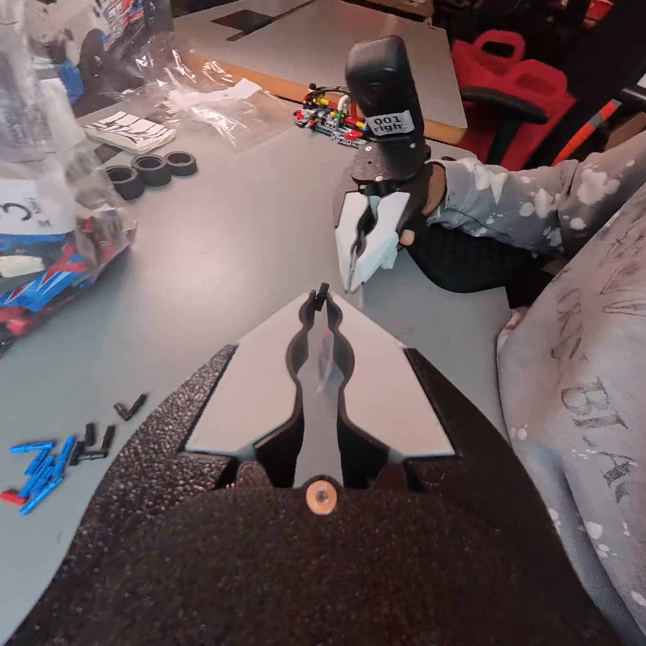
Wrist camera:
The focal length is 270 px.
closer one (the spot at x=498, y=376, the partly built lego model near x=332, y=117): spot at x=498, y=376
closer one (the spot at x=477, y=128, the spot at x=201, y=226): spot at x=201, y=226
closer one (the spot at x=328, y=384, the spot at x=355, y=29): spot at x=328, y=384
closer one (the spot at x=517, y=406, the spot at x=566, y=13): spot at x=517, y=406
